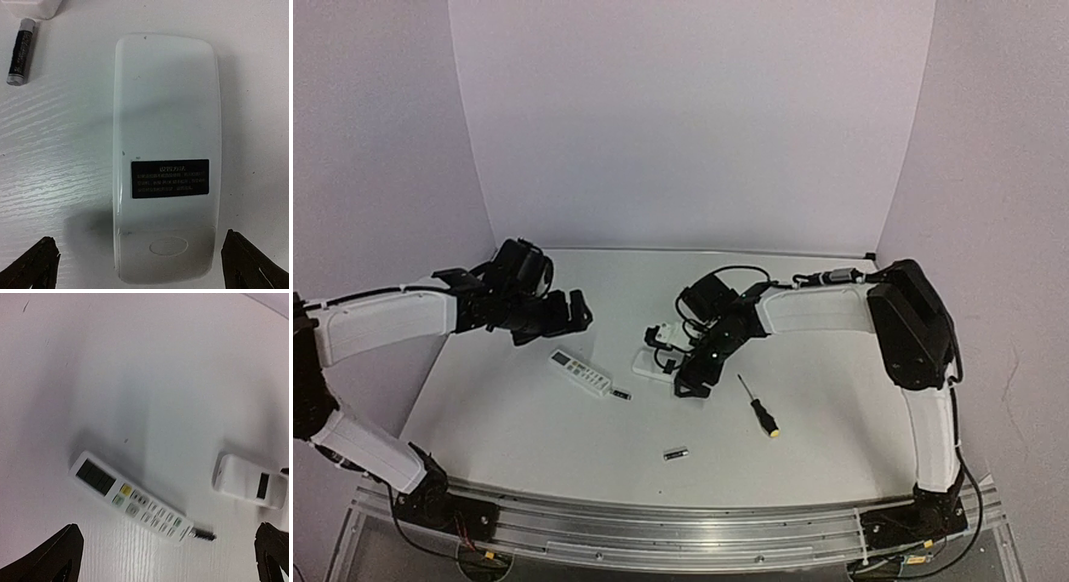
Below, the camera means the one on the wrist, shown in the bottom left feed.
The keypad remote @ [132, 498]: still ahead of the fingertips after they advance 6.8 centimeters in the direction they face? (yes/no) yes
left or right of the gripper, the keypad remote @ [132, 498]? left
